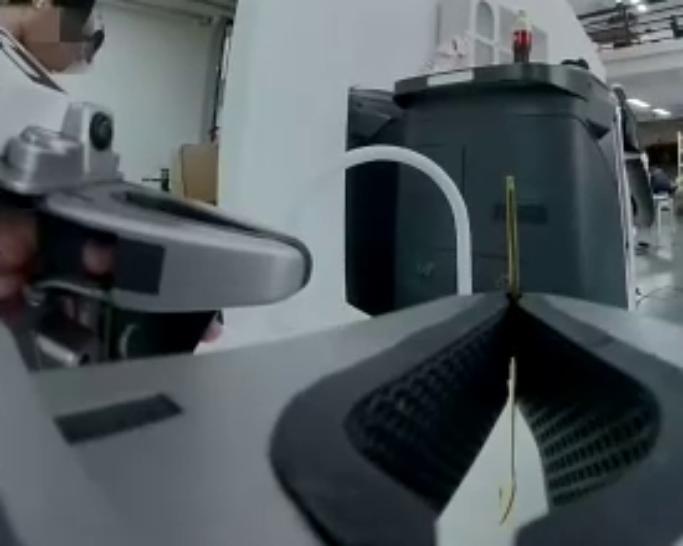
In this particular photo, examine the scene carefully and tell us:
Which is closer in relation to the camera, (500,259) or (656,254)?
(500,259)

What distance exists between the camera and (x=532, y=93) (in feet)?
2.088

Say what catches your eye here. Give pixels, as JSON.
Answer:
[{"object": "spoon", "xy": [507, 224]}]

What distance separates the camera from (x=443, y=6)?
1.830 meters

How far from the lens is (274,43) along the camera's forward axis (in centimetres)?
72.5

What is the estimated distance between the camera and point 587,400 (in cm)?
7.2

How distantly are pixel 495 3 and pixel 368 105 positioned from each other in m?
1.446

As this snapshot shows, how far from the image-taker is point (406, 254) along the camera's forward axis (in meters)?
1.017

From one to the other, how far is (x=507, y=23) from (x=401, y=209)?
5.953 feet

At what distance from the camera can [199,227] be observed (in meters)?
0.160

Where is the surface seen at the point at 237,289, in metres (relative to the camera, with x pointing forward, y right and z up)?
(0.159, -0.039, -0.007)

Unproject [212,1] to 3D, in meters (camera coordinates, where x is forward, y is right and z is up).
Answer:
(3.113, -1.431, 2.308)

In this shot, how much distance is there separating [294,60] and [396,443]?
83.0 cm

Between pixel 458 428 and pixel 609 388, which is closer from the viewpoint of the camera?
pixel 609 388

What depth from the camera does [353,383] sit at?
7.3 cm

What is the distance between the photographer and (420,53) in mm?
1805

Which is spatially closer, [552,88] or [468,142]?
[552,88]

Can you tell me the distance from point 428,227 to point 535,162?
12.83 inches
